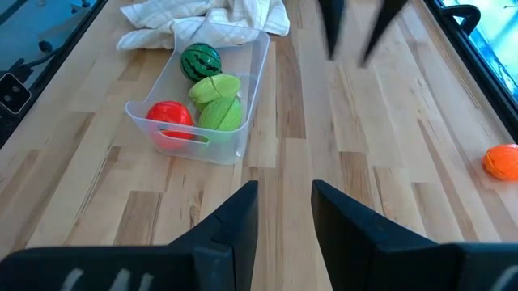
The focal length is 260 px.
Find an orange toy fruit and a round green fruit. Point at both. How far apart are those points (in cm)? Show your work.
Orange toy fruit: pixel (500, 158), depth ≈ 34.6 cm
Round green fruit: pixel (200, 60), depth ≈ 37.9 cm
Gap across the image ≈ 43.1 cm
Depth gap = 37.9 − 34.6 = 3.3 cm
Straight-line distance = √(gap across the image² + depth gap²) = √(43.1² + 3.3²) = 43.2 cm
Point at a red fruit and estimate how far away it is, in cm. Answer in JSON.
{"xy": [167, 111], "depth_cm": 30.6}
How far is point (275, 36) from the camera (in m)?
0.509
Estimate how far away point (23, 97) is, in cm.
36.3
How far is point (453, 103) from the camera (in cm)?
43.3
